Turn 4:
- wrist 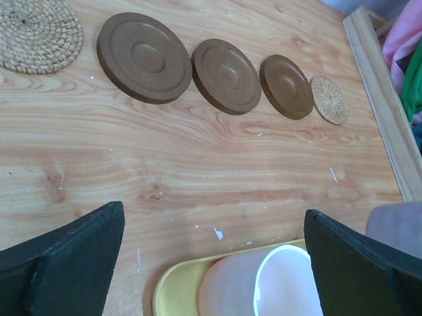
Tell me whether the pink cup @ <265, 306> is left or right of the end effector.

right

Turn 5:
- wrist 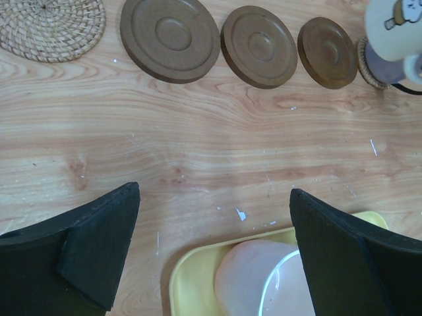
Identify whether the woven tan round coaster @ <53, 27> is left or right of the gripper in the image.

left

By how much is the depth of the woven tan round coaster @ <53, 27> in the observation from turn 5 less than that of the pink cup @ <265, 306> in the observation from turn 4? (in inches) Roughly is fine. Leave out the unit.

3

